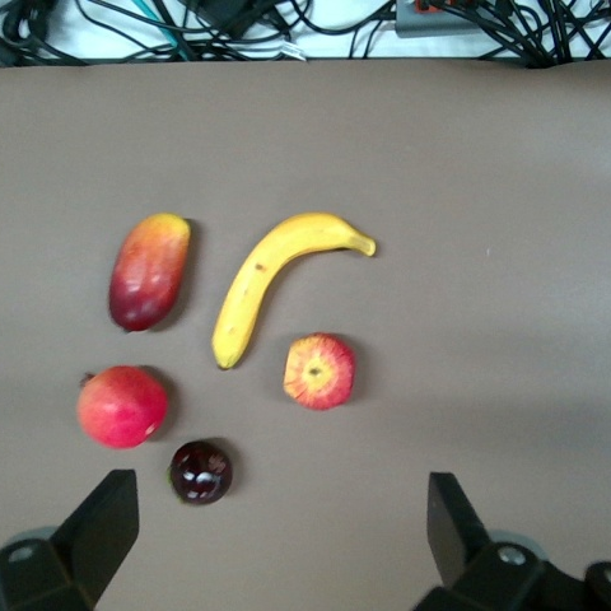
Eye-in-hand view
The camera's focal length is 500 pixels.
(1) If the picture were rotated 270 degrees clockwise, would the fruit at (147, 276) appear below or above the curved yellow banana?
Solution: Below
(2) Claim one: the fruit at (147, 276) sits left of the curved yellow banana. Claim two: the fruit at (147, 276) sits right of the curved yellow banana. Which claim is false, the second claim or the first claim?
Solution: The second claim
